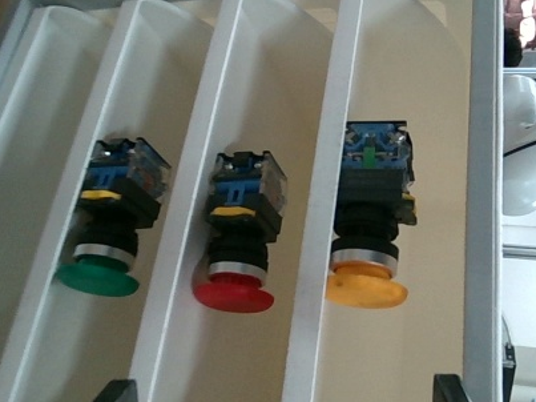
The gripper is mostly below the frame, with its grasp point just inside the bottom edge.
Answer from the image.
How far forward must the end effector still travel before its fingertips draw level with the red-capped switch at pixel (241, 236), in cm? 9.1 cm
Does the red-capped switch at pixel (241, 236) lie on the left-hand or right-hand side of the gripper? Left
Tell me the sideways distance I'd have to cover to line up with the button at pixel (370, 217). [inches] 1.3 in to the right
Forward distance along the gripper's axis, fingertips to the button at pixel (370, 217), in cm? 6.6 cm
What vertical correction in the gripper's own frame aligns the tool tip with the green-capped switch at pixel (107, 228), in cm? 3.8 cm up
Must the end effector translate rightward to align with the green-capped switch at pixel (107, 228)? No
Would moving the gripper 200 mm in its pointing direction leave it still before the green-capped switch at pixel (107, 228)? No
